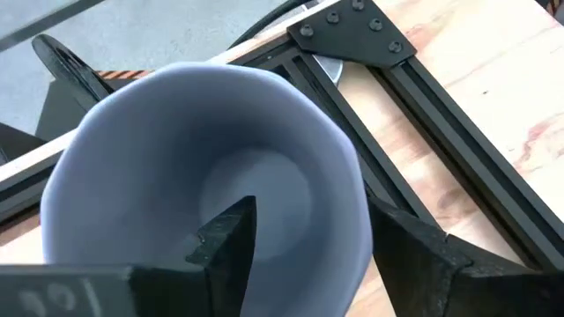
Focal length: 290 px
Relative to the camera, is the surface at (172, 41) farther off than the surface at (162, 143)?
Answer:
Yes.
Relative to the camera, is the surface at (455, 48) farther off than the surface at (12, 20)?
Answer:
No.
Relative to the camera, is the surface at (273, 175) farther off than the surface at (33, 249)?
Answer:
No.
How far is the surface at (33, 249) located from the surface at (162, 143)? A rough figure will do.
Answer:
That's roughly 137 mm.
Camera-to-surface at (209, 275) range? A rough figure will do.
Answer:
Estimated at 61 mm.
